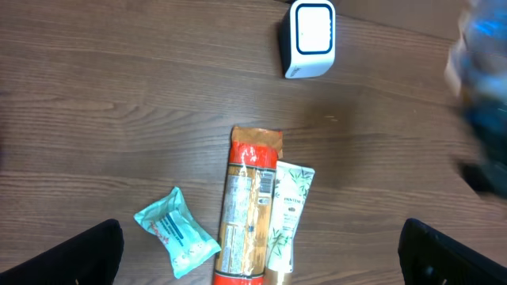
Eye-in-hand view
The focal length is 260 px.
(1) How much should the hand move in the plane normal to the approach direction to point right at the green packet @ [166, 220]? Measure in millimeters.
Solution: It's 139 millimeters left and 215 millimeters down.
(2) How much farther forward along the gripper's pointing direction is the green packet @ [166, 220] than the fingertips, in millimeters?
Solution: Still 238 millimeters.
